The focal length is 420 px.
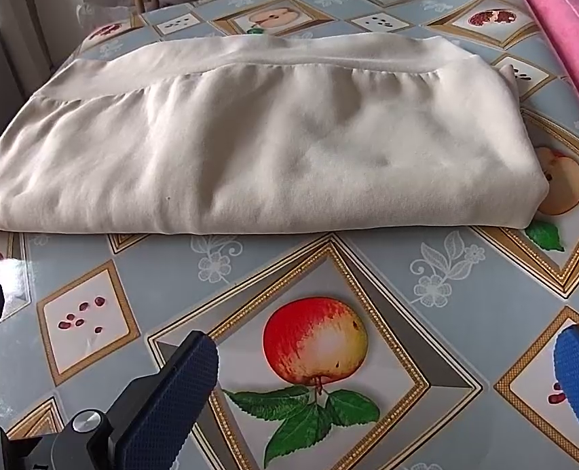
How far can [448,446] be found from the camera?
0.17 metres

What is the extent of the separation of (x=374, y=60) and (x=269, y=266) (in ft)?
0.76

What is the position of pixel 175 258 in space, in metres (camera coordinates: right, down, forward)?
(-0.079, 0.016, 0.282)

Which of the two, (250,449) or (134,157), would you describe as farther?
(134,157)

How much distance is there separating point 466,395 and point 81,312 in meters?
0.25

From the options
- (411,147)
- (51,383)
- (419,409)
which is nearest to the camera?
(419,409)

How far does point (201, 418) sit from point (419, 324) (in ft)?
0.43

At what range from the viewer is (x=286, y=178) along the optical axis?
0.27m

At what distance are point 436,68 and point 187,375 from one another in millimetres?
358

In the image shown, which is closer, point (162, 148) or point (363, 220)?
point (363, 220)

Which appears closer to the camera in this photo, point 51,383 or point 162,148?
point 51,383

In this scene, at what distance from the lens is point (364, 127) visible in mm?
301

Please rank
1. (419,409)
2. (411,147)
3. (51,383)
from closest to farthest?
1. (419,409)
2. (51,383)
3. (411,147)

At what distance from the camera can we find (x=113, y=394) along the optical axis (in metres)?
0.23

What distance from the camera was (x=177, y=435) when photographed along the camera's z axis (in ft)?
0.30

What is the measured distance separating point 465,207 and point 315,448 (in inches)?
6.48

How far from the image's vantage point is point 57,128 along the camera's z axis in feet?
1.15

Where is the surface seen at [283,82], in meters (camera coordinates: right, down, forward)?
(-0.009, -0.125, 0.332)

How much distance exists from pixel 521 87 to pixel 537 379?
27.7 centimetres

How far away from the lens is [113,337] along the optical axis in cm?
24.9

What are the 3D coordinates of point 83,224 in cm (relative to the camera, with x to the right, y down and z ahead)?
(-15.6, -0.6, 28.7)

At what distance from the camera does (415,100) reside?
32.8 centimetres

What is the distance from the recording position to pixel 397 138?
289mm
